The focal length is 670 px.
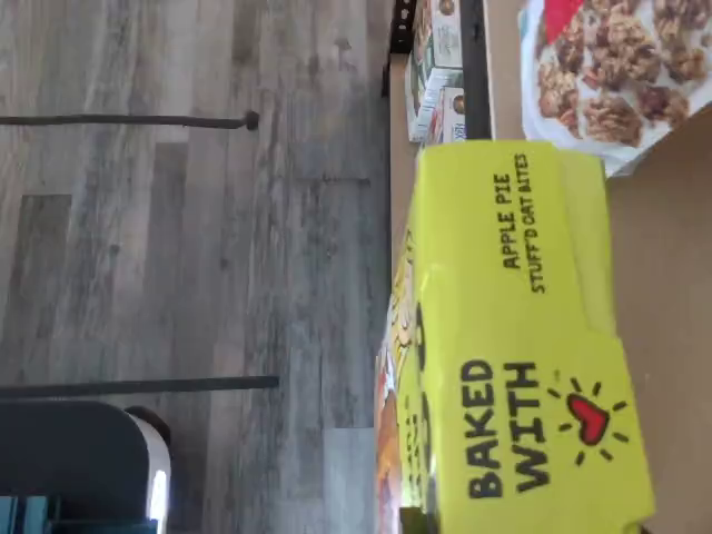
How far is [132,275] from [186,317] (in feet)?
0.371

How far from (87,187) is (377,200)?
48.5cm

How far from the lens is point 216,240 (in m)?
1.100

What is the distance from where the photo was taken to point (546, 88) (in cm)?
33.5

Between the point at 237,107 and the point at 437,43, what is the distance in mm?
427

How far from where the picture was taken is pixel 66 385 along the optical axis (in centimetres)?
101.3

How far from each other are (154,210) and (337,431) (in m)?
0.472

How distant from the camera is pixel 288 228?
111.4cm

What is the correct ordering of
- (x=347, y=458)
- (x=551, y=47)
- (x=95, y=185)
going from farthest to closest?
(x=95, y=185) > (x=347, y=458) > (x=551, y=47)

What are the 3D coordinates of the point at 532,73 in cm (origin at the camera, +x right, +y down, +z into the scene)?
(8.6, -10.6, 34.9)

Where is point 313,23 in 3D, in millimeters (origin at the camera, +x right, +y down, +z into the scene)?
(-98, -475, 1256)

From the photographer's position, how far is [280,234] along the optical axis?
1.109 m

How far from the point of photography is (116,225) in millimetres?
1103

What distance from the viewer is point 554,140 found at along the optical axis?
0.341 meters

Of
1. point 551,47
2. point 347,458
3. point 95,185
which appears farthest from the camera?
point 95,185

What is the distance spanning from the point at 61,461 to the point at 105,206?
1.851 ft

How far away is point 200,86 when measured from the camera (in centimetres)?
120.0

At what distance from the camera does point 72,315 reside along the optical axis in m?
1.048

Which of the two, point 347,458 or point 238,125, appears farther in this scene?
point 238,125

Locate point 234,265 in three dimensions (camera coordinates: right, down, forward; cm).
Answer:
(-21.3, -2.2, 108.7)

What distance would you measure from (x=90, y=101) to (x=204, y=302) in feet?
1.404

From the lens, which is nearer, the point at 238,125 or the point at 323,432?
the point at 323,432

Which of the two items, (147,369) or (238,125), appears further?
(238,125)
